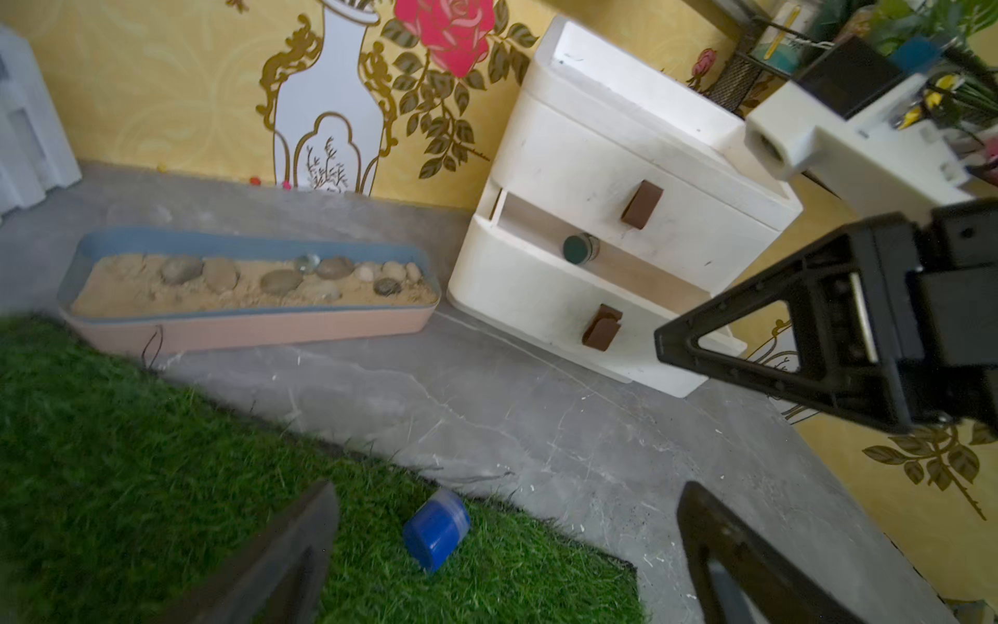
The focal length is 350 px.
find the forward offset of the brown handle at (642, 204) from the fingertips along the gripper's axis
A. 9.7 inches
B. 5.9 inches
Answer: A
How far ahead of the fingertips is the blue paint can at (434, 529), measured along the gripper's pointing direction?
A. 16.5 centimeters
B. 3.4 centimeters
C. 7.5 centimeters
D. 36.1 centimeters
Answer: C
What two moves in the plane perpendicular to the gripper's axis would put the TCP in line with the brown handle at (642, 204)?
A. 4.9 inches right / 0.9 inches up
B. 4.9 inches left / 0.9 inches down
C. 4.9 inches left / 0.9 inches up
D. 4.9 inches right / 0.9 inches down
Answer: A
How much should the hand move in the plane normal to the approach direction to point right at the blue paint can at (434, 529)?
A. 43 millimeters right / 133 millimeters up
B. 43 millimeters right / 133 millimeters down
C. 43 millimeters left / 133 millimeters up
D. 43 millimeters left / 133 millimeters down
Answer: D
